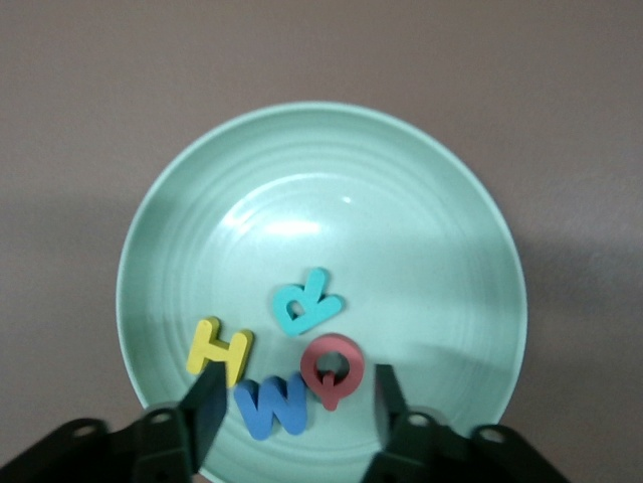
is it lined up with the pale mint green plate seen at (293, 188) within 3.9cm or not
no

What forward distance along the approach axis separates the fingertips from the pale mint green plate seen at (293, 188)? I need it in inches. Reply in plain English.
The axial distance from the jaws to the pale mint green plate seen at (293, 188) is 1.9in.

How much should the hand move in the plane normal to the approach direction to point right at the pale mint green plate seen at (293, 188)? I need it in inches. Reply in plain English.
The alignment correction needed for the pale mint green plate seen at (293, 188) in the gripper's frame is 0.2in to the left and 3.5in up.

